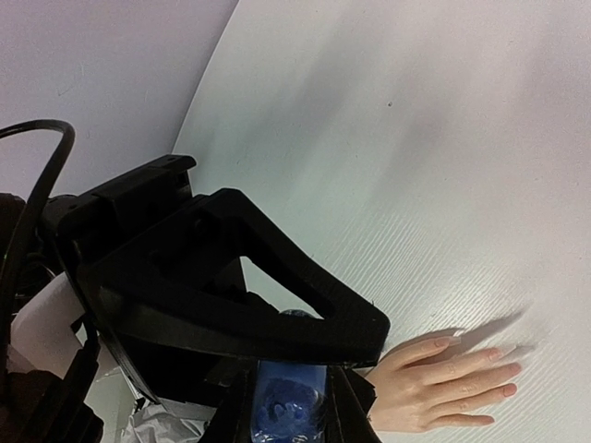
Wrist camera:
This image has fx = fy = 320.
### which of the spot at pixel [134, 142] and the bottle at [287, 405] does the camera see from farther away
spot at pixel [134, 142]

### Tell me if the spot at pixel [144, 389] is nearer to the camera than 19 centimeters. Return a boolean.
true

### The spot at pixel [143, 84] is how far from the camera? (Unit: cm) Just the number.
45.2

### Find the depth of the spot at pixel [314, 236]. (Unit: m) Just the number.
0.363

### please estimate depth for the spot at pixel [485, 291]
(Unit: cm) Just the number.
24.2

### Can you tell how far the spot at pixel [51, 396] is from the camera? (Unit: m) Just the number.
0.064

